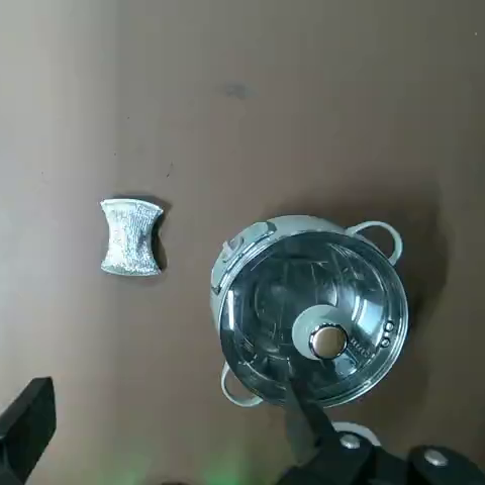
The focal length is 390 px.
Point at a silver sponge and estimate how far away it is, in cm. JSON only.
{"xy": [131, 217], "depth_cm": 58.9}
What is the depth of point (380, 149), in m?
0.586
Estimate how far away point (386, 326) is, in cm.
49.7
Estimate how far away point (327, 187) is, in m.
0.597
